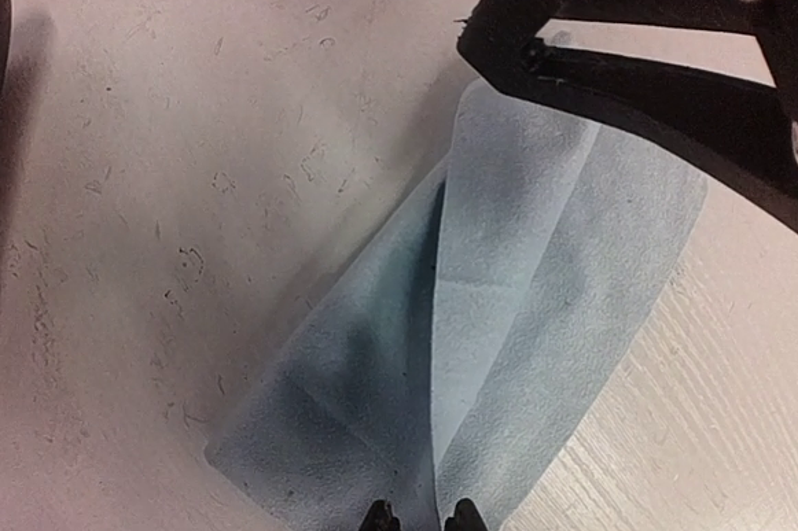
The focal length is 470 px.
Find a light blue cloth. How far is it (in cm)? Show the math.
Position in the image: (449, 364)
Edges: (360, 256), (582, 416)
Size in the image = sqrt((582 - 360)^2 + (416 - 256)^2) = 274 px
Actual size: about 6.8 cm
Distance = focal length * actual size / size in the image = 470 * 6.8 / 274 = 11.7 cm
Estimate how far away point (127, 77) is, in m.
0.107
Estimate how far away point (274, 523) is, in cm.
10.6
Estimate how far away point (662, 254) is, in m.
0.115
